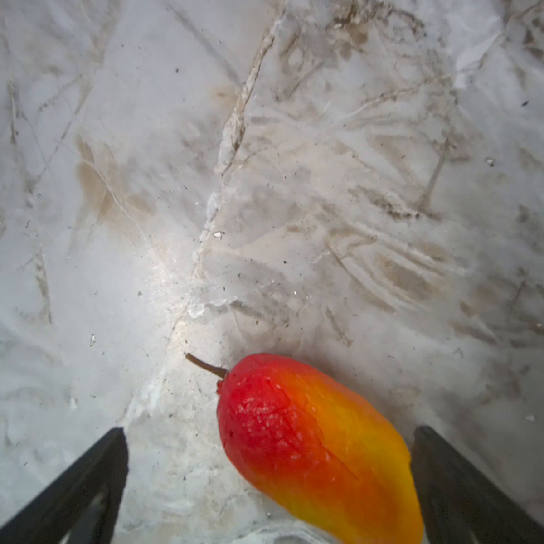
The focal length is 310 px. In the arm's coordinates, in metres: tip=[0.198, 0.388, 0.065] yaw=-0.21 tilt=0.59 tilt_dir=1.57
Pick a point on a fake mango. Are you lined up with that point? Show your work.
Fake mango: pixel (312, 444)
Going straight down, the gripper lands at: (271, 434)
Offset right in the picture ≈ 0.014 m
Offset up in the picture ≈ -0.002 m
Picture right, in the arm's axes = (cos(yaw), sin(yaw)) = (cos(-0.21), sin(-0.21)) = (0.978, -0.208)
Picture up, in the arm's axes = (-sin(yaw), cos(yaw)) = (0.208, 0.978)
Move = offset right * picture right + offset up * picture up = 0.014 * (0.978, -0.208) + (-0.002) * (0.208, 0.978) = (0.013, -0.005) m
Target = tip + move = (0.198, 0.388) + (0.013, -0.005) = (0.211, 0.383) m
Distance to move = sqrt(0.013^2 + (-0.005)^2) = 0.014 m
Lined up (within 0.02 m)? 0.014 < 0.02, so yes
